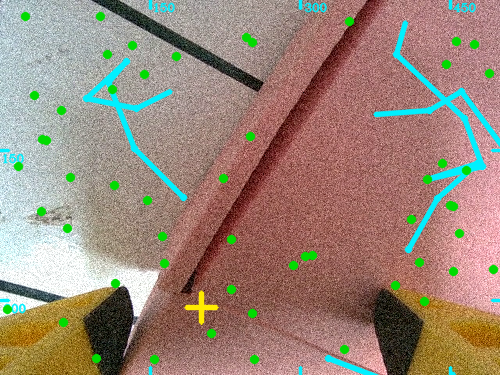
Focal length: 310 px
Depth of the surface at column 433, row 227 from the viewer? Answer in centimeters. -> approx. 10 cm
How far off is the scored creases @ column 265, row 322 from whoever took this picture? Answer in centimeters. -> approx. 9 cm
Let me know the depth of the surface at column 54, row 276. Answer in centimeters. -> approx. 11 cm
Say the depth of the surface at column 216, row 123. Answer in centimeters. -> approx. 11 cm
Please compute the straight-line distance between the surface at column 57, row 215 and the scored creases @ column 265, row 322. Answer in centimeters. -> approx. 8 cm
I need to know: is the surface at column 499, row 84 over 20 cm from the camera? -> no
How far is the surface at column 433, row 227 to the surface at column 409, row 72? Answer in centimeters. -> approx. 5 cm
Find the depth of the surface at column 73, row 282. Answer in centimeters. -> approx. 11 cm
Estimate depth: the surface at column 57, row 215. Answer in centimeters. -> approx. 10 cm
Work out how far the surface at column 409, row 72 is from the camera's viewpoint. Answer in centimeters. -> approx. 9 cm
